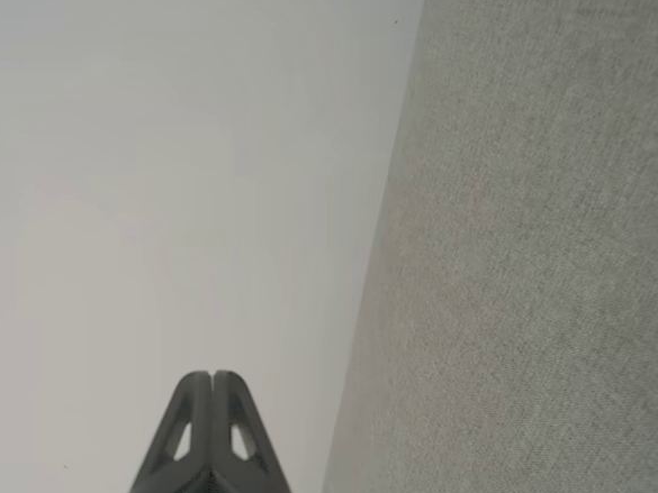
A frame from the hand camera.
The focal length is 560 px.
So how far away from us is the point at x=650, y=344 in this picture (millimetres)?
171 millimetres
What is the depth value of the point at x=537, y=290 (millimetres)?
218 millimetres
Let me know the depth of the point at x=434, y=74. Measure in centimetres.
31.3 centimetres
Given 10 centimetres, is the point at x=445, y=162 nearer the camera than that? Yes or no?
no
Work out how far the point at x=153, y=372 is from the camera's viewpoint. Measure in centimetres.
63.7 centimetres
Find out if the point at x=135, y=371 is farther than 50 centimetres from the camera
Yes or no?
yes
